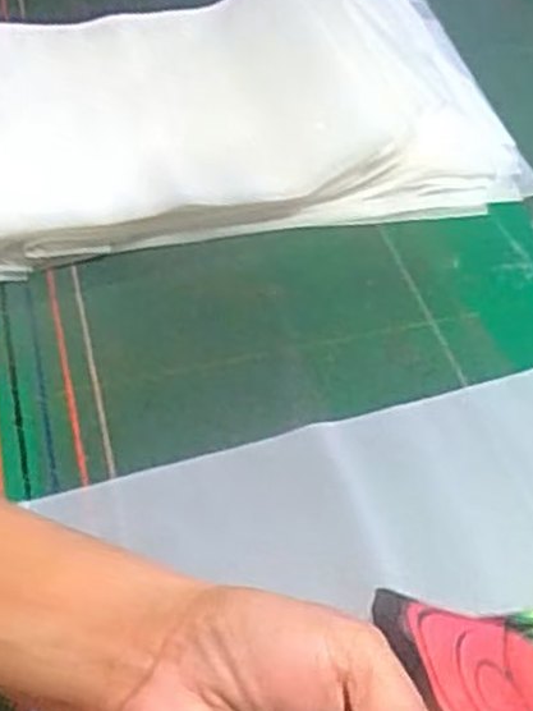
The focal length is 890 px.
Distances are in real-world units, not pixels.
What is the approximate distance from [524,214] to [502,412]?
18.3 centimetres

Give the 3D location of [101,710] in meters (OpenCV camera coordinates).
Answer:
(-0.050, 0.107, 0.265)

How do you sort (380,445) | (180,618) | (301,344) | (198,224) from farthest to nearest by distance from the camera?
1. (198,224)
2. (301,344)
3. (380,445)
4. (180,618)

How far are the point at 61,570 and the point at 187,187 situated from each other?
1.221 ft

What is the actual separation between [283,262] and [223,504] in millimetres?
185

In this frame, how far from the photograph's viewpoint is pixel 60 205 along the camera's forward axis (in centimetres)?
59.1

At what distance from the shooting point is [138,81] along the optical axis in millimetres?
697

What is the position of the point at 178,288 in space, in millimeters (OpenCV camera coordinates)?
(-60, -45, 602)

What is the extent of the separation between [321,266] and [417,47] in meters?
0.219

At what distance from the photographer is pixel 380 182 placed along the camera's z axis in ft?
2.090

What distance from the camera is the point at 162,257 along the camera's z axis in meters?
0.618

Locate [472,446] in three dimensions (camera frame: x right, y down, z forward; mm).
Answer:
(115, 51, 501)

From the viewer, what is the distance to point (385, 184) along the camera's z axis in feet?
2.098

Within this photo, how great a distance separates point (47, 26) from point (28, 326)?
1.037 feet

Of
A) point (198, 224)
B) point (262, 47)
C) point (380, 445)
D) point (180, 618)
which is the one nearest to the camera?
point (180, 618)

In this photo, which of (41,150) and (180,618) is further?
(41,150)

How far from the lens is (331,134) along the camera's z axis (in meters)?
0.633

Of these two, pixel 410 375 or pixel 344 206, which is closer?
pixel 410 375

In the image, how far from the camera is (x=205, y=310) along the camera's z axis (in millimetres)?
588

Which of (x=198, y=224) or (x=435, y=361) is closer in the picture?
(x=435, y=361)

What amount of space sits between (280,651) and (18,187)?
427mm

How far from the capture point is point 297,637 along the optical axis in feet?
0.854

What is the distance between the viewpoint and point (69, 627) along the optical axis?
27.8 cm
